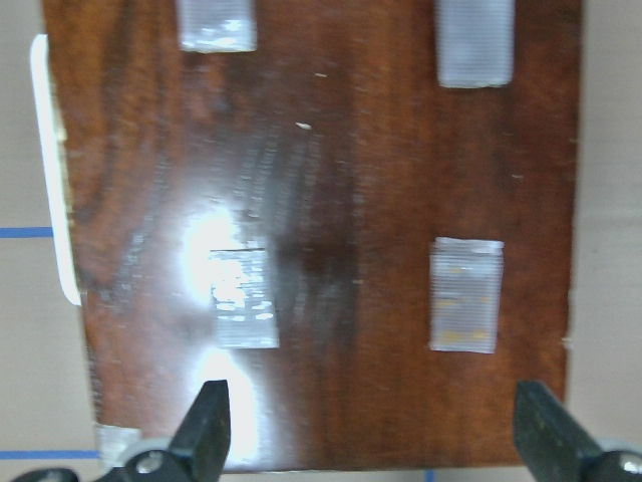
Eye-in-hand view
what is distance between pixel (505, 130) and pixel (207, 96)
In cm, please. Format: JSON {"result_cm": 14.4}
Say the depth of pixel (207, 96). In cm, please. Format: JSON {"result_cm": 22.1}
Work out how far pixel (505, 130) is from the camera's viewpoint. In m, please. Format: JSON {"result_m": 0.228}
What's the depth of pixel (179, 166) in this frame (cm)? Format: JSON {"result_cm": 22.7}
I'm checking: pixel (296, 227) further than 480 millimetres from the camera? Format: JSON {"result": false}
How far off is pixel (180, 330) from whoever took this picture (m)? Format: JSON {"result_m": 0.242}
